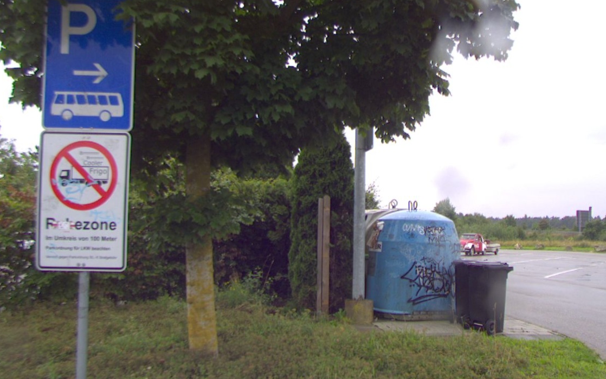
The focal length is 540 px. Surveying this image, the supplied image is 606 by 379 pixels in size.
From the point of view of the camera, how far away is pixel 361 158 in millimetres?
8005

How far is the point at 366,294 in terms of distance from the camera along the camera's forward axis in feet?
26.1

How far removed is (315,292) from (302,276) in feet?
1.03

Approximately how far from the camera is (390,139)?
595 centimetres

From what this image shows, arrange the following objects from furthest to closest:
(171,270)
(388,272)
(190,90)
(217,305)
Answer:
(171,270), (388,272), (217,305), (190,90)

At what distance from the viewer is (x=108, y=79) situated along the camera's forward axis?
3.75m

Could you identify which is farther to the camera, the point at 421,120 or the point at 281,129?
the point at 421,120

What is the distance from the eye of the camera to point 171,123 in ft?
13.5

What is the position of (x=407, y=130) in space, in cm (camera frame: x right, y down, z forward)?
(110, -59, 560)

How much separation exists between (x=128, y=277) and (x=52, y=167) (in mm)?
4772

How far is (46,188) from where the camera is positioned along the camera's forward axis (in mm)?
3697

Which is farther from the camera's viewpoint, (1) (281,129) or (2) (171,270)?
(2) (171,270)

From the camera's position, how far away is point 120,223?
3.68 metres

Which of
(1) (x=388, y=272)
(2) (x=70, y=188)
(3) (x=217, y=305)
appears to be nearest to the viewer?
(2) (x=70, y=188)

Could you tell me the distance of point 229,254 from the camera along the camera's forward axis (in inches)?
370

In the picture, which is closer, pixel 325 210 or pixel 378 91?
pixel 378 91

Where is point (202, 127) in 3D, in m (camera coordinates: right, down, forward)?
(-0.75, -0.45, 4.17)

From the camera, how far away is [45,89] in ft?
12.3

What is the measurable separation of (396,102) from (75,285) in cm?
526

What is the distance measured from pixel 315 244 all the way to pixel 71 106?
497cm

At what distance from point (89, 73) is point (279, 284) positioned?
288 inches

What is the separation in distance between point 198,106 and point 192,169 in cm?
90

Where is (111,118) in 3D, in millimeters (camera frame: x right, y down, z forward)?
(-1270, -451, 3730)
